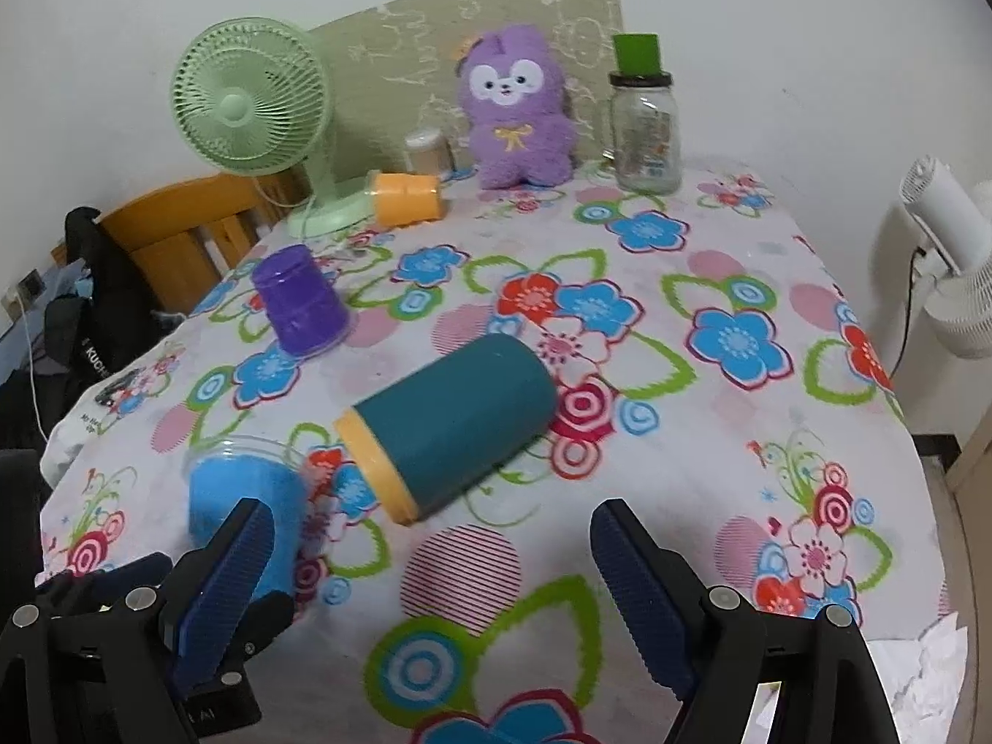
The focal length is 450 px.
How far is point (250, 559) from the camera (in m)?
0.097
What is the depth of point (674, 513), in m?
0.194
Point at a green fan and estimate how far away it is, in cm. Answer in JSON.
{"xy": [250, 85], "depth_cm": 40.1}
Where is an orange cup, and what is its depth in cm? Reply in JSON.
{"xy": [404, 198], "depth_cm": 48.1}
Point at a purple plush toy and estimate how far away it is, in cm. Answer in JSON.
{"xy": [509, 79], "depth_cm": 45.0}
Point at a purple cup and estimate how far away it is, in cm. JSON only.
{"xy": [307, 313], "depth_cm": 34.4}
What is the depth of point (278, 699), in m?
0.174
